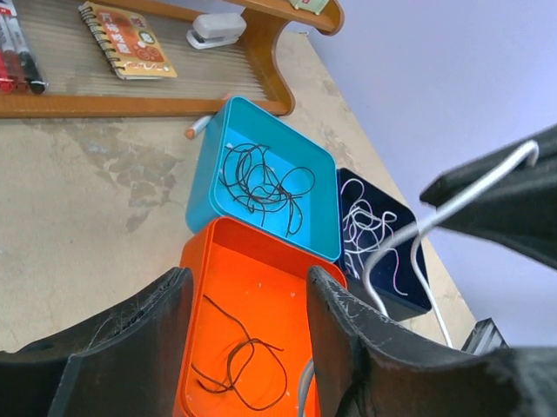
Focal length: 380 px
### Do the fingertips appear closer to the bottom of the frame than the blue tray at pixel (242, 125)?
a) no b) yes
b)

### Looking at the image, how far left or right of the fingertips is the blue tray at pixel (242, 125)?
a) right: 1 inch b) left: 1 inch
b)

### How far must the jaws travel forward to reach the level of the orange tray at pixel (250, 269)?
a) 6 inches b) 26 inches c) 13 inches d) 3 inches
a)

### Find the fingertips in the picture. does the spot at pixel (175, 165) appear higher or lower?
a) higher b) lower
a)

